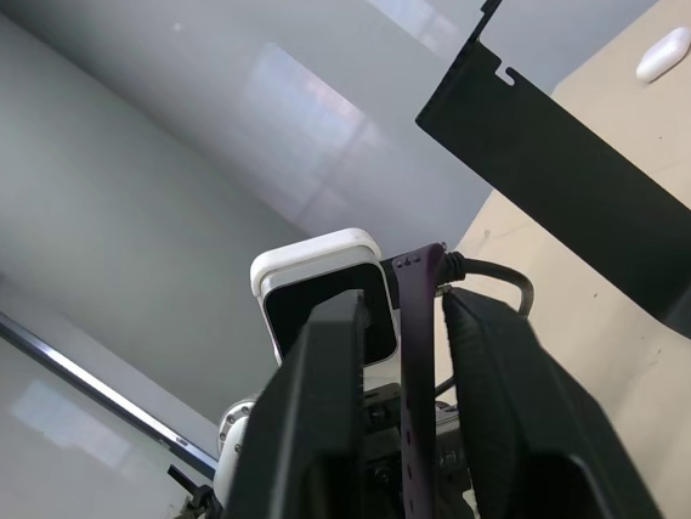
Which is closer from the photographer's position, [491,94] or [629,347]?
[491,94]

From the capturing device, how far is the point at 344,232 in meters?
0.173

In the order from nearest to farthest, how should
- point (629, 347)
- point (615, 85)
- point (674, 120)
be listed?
point (629, 347), point (674, 120), point (615, 85)

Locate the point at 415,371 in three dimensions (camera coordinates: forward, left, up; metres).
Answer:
(0.097, -0.014, -0.023)

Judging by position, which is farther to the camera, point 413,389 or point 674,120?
point 674,120

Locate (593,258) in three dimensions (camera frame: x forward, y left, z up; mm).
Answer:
(216, -114, 0)

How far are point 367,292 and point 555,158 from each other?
4.25 inches

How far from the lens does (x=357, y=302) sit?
89mm

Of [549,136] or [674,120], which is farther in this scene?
[674,120]

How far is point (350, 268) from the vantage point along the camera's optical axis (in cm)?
16.2

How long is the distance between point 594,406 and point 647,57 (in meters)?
0.543

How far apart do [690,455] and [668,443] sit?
0.040 feet

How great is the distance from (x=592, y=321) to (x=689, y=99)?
22.8 cm

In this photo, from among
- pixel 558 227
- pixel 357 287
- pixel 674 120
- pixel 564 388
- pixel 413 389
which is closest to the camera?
pixel 564 388

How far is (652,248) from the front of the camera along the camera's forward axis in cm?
21.7

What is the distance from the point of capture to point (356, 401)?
0.218 ft

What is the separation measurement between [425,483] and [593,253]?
0.166 m

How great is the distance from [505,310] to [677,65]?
51.7 centimetres

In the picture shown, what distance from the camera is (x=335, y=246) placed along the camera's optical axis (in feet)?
0.535

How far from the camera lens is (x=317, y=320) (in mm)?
80

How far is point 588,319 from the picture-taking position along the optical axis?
318 millimetres

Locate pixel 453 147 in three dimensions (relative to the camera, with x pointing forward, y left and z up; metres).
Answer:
(0.202, -0.046, 0.048)

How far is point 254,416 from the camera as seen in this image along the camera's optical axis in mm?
68
